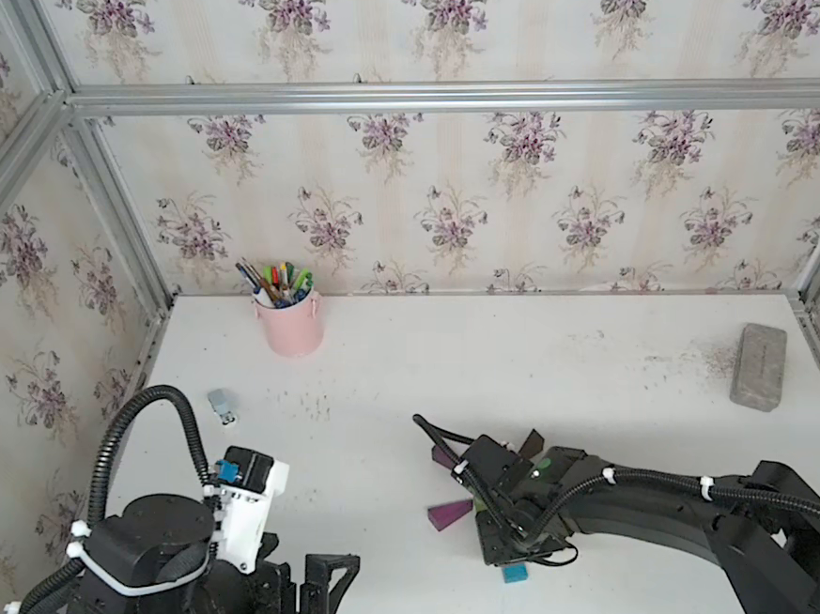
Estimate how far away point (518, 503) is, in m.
0.679
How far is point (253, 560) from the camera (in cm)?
52.4
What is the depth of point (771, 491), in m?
0.514
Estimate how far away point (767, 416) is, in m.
1.060
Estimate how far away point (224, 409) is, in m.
1.024
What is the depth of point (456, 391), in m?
1.088
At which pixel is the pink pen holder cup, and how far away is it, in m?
(291, 339), 1.129 m
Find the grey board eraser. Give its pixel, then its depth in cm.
(760, 357), 110.4 cm
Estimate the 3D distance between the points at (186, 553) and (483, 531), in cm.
44.9
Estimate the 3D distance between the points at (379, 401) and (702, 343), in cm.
54.9
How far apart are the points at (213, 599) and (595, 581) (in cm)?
55.0
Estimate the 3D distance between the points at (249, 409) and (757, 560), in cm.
80.2
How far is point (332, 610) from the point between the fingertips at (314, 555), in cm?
7.8
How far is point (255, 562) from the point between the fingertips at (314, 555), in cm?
10.8
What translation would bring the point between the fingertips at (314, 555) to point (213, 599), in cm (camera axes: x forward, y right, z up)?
-13.2, -4.3, 0.5
